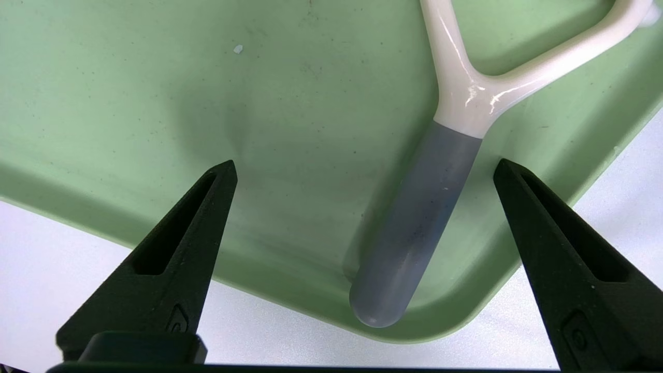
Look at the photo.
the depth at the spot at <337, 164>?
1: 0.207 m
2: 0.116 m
2

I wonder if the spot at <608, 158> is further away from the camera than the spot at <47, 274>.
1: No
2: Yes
1

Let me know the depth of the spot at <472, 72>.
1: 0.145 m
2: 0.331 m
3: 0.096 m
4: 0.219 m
3

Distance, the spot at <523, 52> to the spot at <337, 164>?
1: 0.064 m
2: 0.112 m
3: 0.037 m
1

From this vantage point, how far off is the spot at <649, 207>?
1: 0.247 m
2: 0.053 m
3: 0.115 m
3

